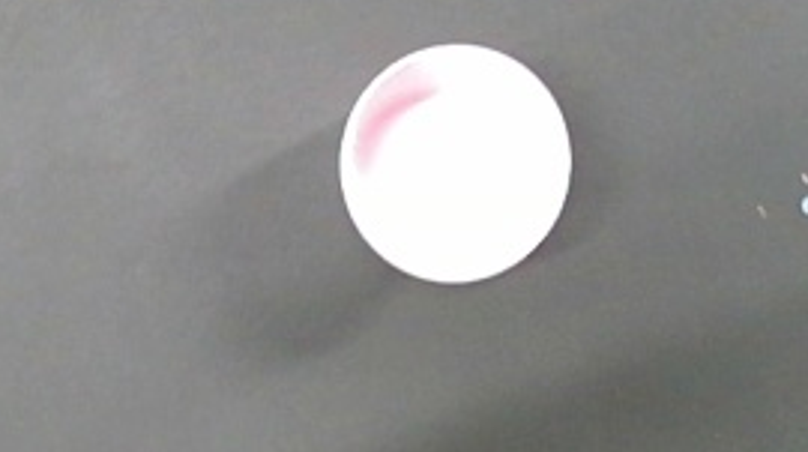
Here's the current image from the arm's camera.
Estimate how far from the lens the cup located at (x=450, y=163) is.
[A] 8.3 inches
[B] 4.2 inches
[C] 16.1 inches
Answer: [C]
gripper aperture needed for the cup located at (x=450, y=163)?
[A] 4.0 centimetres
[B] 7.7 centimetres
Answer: [B]
